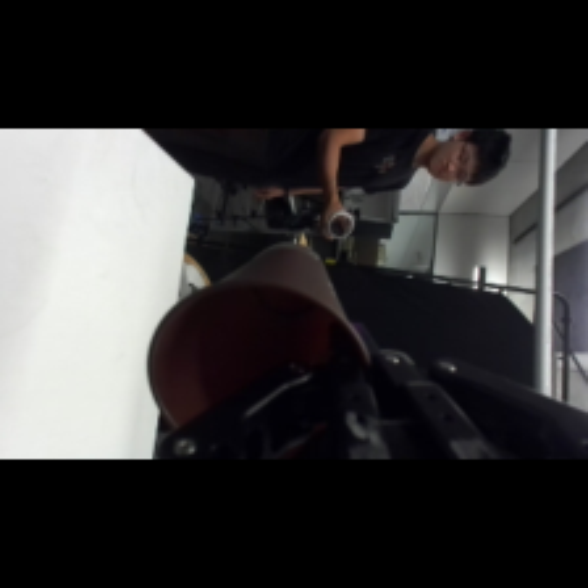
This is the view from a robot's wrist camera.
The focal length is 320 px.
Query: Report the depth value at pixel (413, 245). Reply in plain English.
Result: The distance from the camera to pixel (413, 245) is 373.1 centimetres.
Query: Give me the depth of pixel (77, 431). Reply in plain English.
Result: The distance between the camera and pixel (77, 431) comes out to 43.5 centimetres.
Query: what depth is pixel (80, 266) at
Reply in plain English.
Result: Pixel (80, 266) is at a depth of 41.5 centimetres.
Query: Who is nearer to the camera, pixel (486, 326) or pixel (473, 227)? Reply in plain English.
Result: Between pixel (486, 326) and pixel (473, 227), the one that comes first in depth is pixel (486, 326).
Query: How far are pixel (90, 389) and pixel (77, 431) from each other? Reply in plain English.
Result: Between pixel (90, 389) and pixel (77, 431), the distance is 5.6 centimetres.
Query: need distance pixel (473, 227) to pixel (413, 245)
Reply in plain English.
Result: The direct distance between pixel (473, 227) and pixel (413, 245) works out to 82.9 centimetres.
